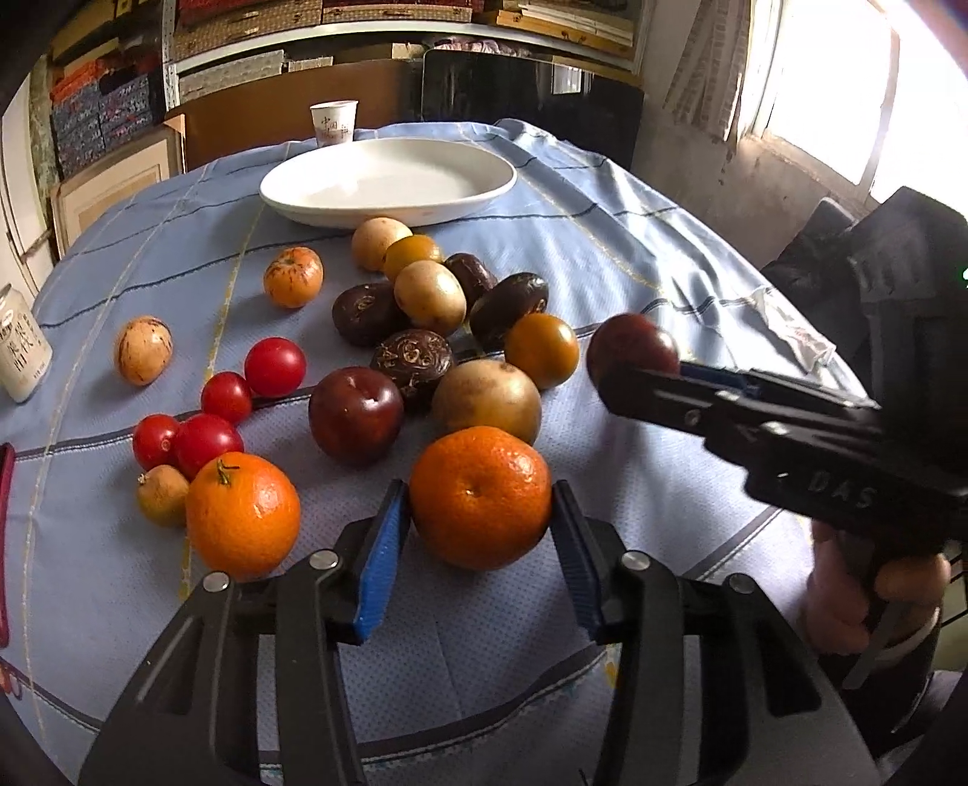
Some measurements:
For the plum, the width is four centimetres.
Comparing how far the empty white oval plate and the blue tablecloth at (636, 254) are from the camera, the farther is the empty white oval plate.
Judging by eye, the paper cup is forty centimetres from the camera.
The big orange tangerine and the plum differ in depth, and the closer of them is the big orange tangerine.
